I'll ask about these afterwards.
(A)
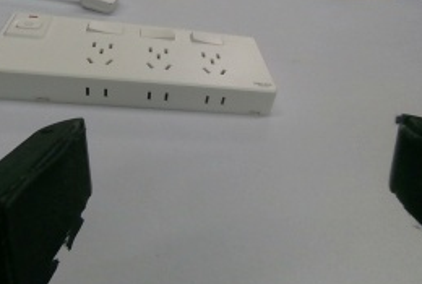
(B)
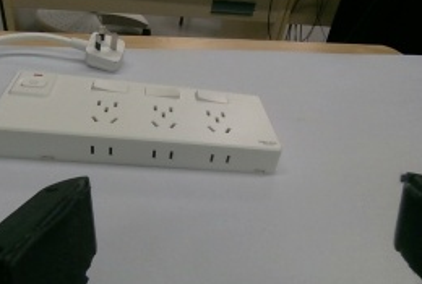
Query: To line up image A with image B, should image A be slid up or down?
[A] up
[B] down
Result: B
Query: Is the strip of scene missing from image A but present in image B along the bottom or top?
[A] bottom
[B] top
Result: B
